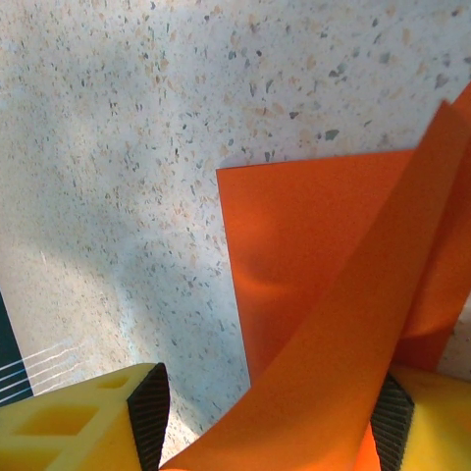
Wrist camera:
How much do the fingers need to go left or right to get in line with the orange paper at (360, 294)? 1.7 cm right
